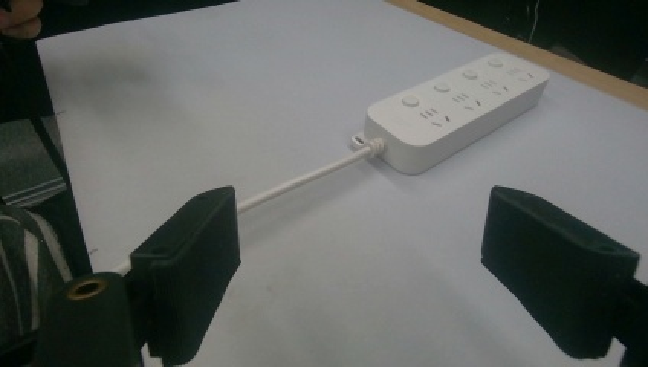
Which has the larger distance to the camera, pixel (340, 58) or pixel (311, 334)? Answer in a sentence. Of pixel (340, 58) and pixel (311, 334), the camera is farther from pixel (340, 58).
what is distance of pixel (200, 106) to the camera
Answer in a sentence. From the lens, pixel (200, 106) is about 13.5 inches away.
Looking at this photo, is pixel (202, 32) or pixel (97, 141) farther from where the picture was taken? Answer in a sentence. From the camera's viewpoint, the farther of pixel (202, 32) and pixel (97, 141) is pixel (202, 32).
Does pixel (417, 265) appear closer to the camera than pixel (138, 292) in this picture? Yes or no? no
